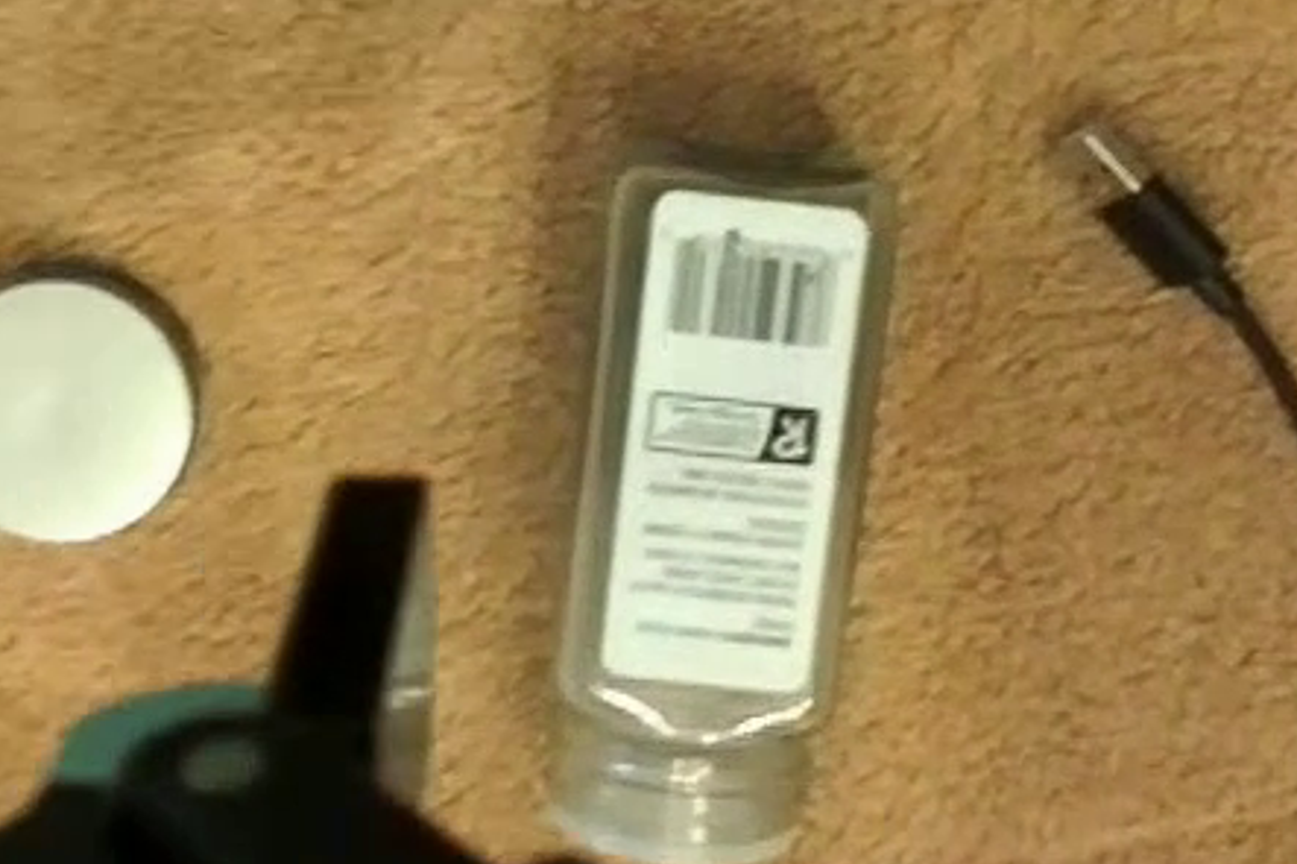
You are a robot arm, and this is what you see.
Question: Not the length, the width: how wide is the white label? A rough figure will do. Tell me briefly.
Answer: 31 mm, roughly.

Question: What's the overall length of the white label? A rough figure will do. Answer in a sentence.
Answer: That's around 72 mm.

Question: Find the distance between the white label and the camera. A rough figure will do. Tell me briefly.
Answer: 304 mm, roughly.

